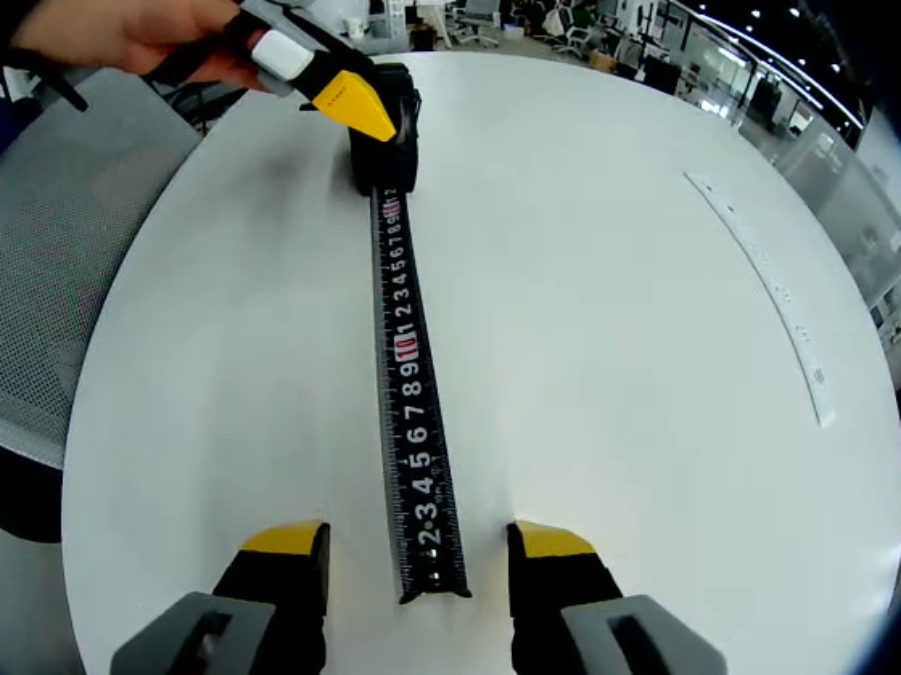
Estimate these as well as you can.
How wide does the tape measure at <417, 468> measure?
~23 millimetres
